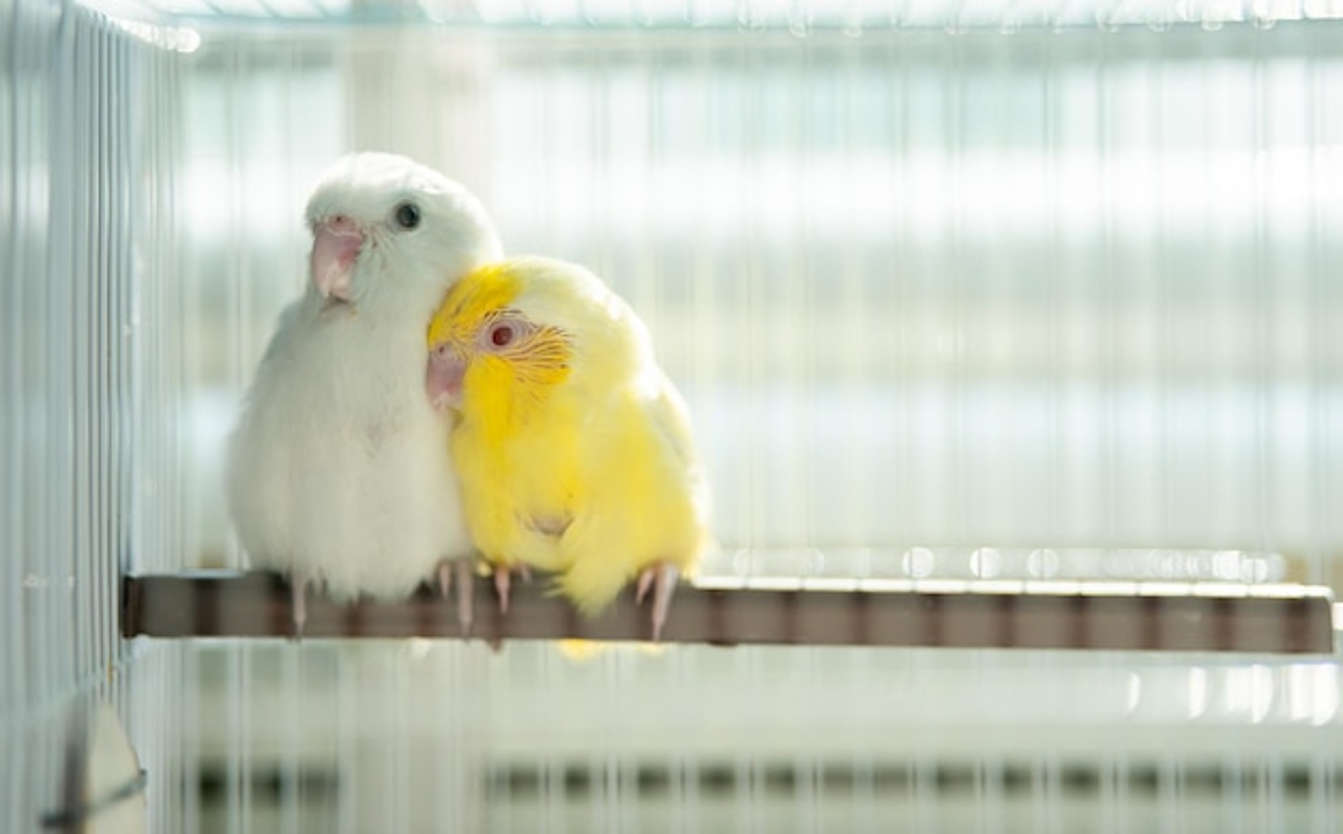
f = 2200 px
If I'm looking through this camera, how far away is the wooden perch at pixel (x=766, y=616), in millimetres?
506 millimetres

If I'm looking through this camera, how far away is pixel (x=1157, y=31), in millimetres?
512 millimetres

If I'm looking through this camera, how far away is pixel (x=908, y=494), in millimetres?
516 millimetres

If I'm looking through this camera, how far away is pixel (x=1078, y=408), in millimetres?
514 millimetres

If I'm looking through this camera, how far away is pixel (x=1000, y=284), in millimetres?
515 millimetres

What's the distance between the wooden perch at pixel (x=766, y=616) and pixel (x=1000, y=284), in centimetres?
9.5 centimetres

